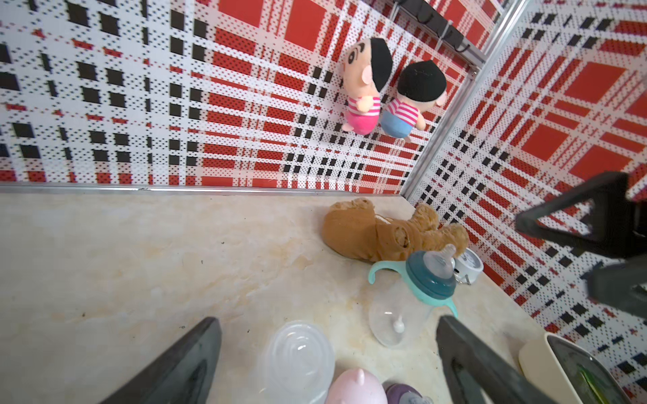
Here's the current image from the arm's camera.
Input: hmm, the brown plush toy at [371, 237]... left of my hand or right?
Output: Right.
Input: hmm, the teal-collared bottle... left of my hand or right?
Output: Right.
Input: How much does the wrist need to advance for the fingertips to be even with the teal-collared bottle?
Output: Approximately 0.141 m.
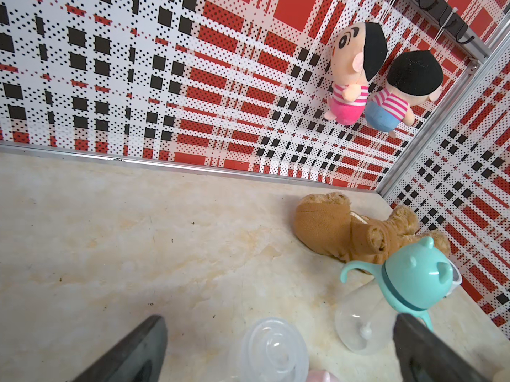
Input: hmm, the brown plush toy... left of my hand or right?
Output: Right.
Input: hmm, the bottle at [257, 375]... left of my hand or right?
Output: Left.
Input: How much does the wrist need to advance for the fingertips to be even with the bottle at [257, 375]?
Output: Approximately 0.026 m.
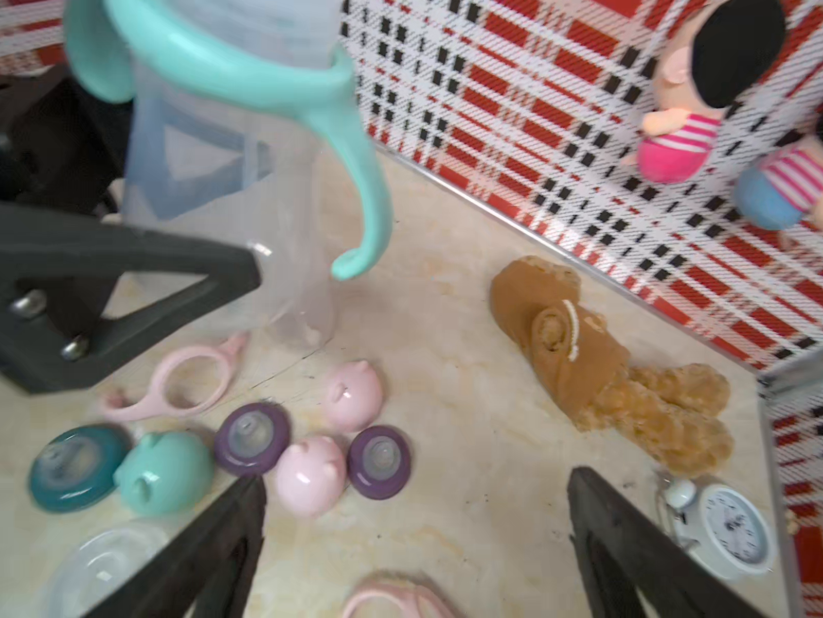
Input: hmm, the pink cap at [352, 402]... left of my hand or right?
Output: Left.
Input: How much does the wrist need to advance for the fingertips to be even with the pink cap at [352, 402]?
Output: Approximately 0.214 m.
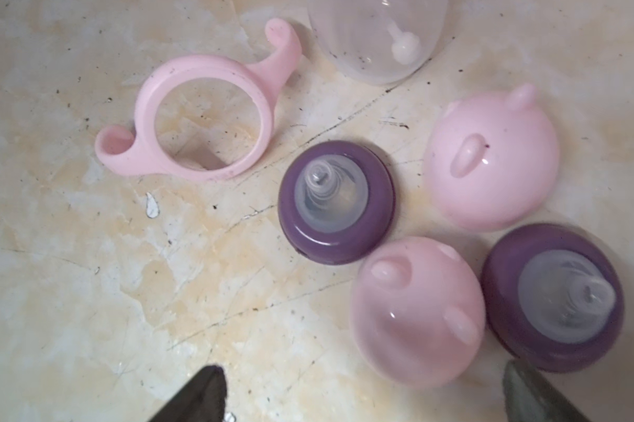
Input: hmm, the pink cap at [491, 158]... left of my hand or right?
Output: Right.
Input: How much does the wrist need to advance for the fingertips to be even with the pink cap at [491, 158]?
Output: Approximately 0.088 m.
